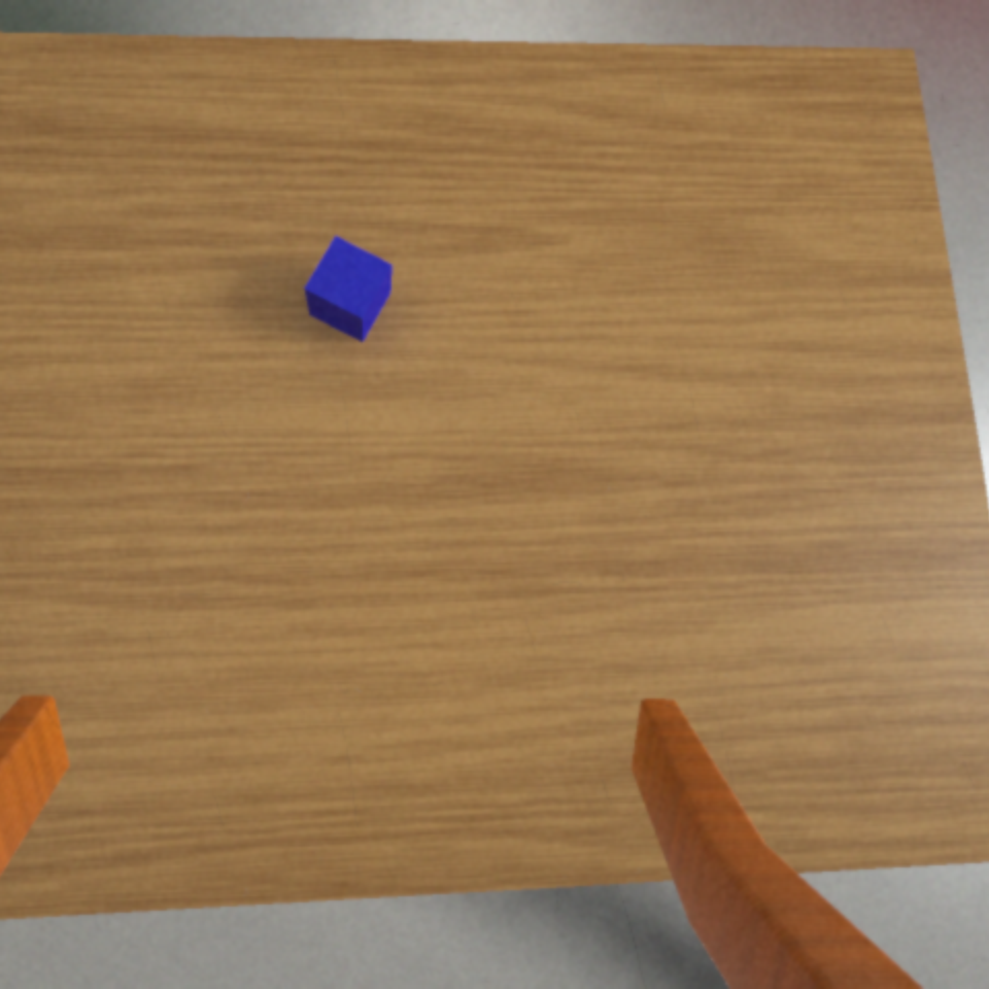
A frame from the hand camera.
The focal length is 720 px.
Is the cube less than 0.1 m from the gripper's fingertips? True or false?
false
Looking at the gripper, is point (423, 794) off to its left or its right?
My answer: right.
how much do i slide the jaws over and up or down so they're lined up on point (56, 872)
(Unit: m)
0.134 m left and 0.178 m down.
